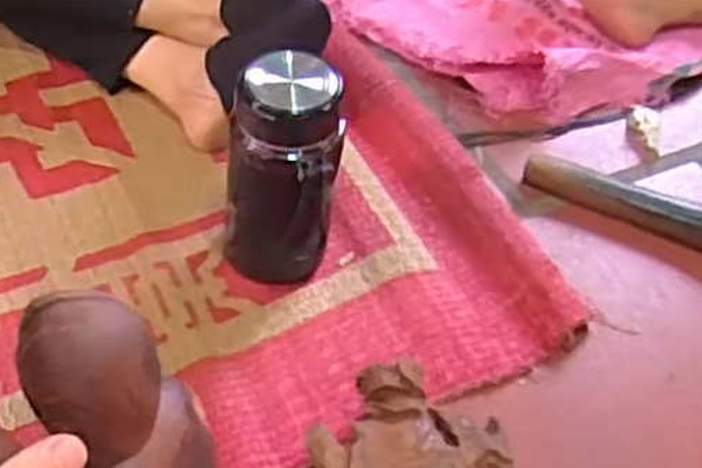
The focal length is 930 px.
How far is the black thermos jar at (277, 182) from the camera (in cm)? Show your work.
Opposite edges: (293, 50), (277, 284)
Real size ≈ 20.7 cm
Apparent size = sqrt((293 - 277)^2 + (284 - 50)^2) = 235 px
Depth = focal length * real size / apparent size = 930 * 20.7 / 235 = 81.9 cm
